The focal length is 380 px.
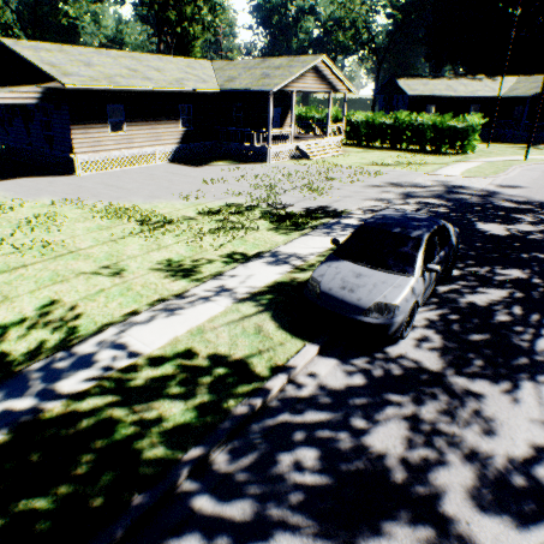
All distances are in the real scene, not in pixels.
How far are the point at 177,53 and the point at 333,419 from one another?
211 ft

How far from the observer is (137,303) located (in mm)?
8059

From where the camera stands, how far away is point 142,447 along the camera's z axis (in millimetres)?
4796

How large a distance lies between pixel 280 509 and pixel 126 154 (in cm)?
2138

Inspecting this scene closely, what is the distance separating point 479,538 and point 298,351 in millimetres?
3237

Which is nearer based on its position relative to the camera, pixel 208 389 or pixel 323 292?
pixel 208 389

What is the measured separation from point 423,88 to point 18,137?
129 feet

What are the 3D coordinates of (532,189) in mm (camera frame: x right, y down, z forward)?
(12778, -4135, 18861)

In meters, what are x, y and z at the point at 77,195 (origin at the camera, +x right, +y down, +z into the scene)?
(-8.35, -3.34, 16.08)

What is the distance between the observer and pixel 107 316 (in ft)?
24.8

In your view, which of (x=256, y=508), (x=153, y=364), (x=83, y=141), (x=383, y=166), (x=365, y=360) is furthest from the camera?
(x=383, y=166)

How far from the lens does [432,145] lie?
31201 millimetres

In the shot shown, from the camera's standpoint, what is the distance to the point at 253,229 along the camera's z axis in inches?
487

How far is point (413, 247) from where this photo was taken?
7450 millimetres

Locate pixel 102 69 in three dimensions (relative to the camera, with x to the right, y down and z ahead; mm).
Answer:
(-9303, -11197, 20036)

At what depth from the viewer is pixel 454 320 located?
7.81m

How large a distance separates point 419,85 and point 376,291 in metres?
43.6

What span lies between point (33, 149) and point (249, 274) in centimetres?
1966

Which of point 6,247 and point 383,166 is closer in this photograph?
point 6,247

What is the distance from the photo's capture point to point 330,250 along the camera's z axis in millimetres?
10713

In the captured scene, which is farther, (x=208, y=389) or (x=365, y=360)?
(x=365, y=360)

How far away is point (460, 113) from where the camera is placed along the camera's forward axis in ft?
138

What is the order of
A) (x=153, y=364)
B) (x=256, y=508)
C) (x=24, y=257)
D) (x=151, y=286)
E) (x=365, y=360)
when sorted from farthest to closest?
(x=24, y=257)
(x=151, y=286)
(x=365, y=360)
(x=153, y=364)
(x=256, y=508)
